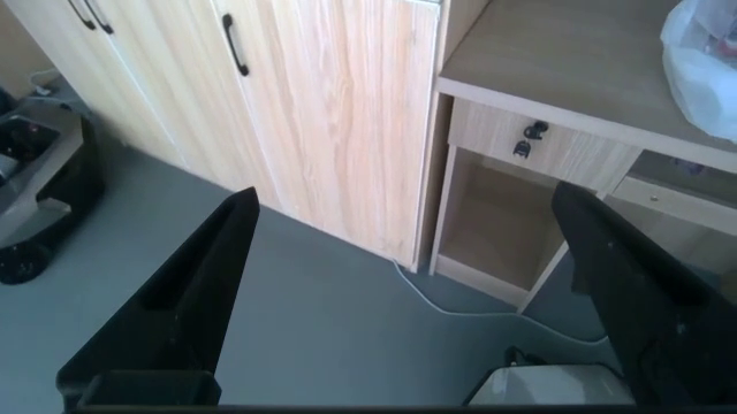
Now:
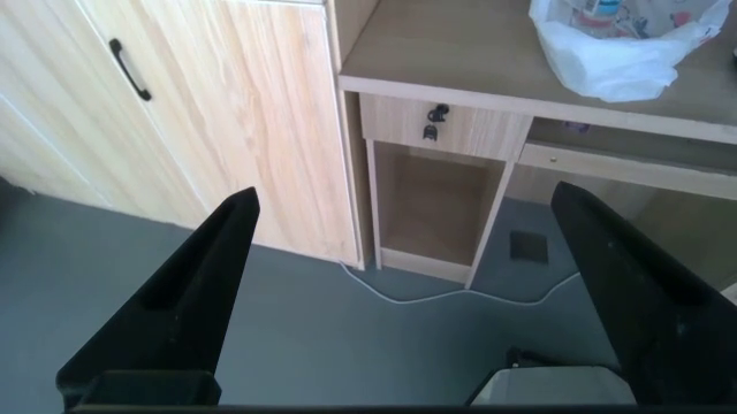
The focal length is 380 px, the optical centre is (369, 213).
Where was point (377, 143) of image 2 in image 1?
[460, 150]
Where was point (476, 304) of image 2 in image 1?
[526, 330]
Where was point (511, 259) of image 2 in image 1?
[573, 292]
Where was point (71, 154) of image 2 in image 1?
[165, 115]
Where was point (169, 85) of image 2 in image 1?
[268, 64]
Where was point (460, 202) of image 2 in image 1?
[527, 223]
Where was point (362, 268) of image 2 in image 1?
[414, 271]
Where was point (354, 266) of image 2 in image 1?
[406, 267]
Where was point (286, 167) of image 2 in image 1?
[362, 159]
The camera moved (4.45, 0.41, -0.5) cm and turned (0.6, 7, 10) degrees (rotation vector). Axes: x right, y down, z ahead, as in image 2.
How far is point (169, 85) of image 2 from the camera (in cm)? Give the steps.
Same point in image 1: (268, 64)
Lens distortion: small
With the camera's turn undone = (268, 64) rotated by (-0.6, -7, -10) degrees = (192, 87)
Parallax in x = 192 - 169 = 23 px
Pixels from centre = 192 - 369 = -177 px
Depth = (focal length × move right - pixels from centre × move ahead) / parallax = (380 × 4.45 - (-177) × (-0.5)) / 23 = (1691 - 88.5) / 23 = 1602.5 / 23 = 69.7 cm
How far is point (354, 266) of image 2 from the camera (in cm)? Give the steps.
Same point in image 1: (406, 267)
Lens distortion: small
With the camera's turn undone = (406, 267) rotated by (-0.6, -7, -10) degrees = (369, 268)
Parallax in x = 369 - 354 = 15 px
Pixels from centre = 369 - 369 = 0 px
Depth = (focal length × move right - pixels from centre × move ahead) / parallax = (380 × 4.45 - 0 × (-0.5)) / 15 = (1691 - 0) / 15 = 1691 / 15 = 112.7 cm
